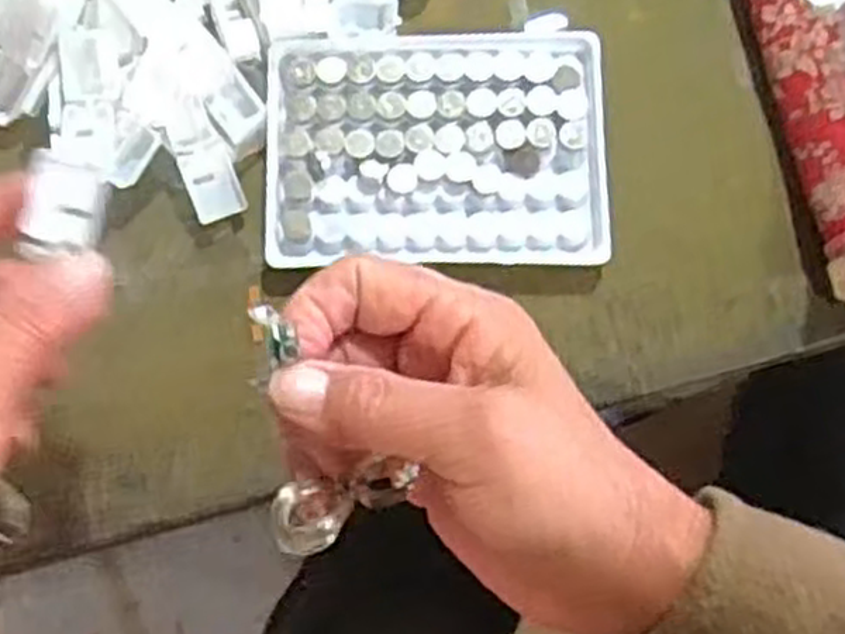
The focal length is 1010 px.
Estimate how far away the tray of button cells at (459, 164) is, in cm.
39.3
